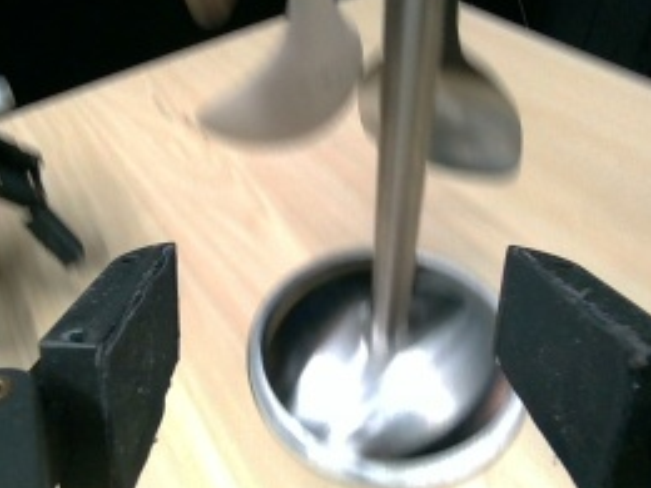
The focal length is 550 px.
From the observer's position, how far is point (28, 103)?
3.299 ft

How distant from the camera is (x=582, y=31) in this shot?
131.7cm

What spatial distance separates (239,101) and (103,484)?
189 mm

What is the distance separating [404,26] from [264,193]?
0.815 feet

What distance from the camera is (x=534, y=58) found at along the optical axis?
51.5 cm

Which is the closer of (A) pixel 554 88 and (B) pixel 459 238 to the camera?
(B) pixel 459 238

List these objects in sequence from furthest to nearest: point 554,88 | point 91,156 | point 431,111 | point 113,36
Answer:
point 113,36
point 554,88
point 91,156
point 431,111

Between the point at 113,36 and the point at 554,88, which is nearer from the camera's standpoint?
the point at 554,88

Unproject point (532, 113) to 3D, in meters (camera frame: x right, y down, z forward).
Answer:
(0.166, -0.106, 0.453)

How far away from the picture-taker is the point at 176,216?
37.9 cm

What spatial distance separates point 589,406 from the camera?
3.03 inches

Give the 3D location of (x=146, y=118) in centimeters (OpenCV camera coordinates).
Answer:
(-15.8, -11.0, 46.6)

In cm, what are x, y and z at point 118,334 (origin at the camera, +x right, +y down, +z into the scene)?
(-2.6, 1.1, 6.7)

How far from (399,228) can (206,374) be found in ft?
0.46

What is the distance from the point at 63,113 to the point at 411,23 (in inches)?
16.57

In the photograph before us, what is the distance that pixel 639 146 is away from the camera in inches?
16.53

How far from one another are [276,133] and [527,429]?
185 mm

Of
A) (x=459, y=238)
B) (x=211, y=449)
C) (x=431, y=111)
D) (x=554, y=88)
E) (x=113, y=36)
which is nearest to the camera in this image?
(x=431, y=111)

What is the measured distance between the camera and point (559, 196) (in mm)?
384

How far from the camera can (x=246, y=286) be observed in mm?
334

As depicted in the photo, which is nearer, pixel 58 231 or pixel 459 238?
pixel 58 231

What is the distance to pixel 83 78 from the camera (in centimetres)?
104.2

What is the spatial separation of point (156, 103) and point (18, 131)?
4.87 inches
